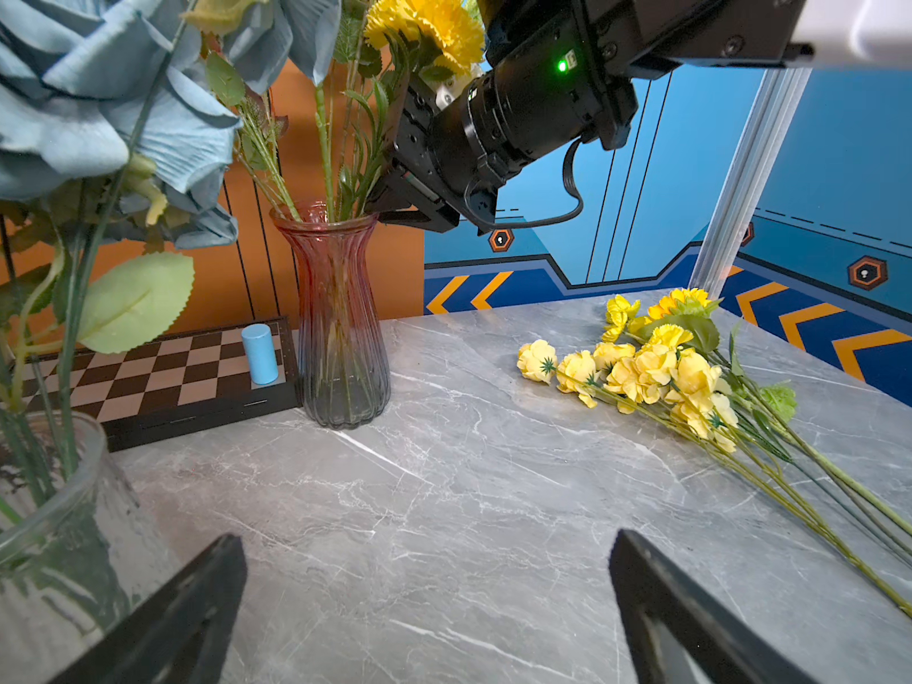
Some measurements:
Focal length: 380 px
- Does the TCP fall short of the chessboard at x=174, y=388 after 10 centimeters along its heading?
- Yes
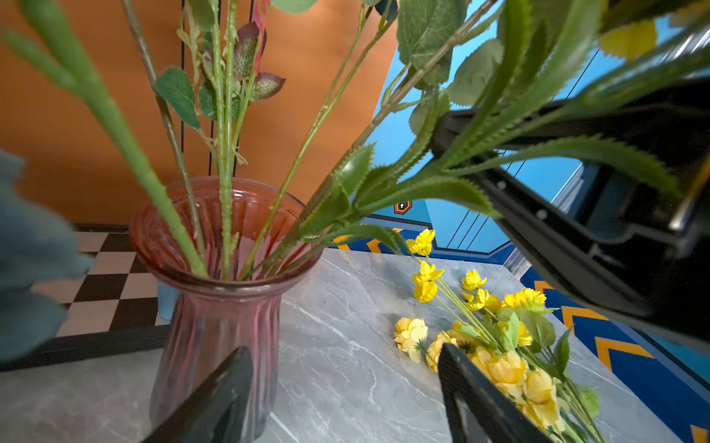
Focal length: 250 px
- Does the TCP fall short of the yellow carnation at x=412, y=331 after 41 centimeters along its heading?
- No
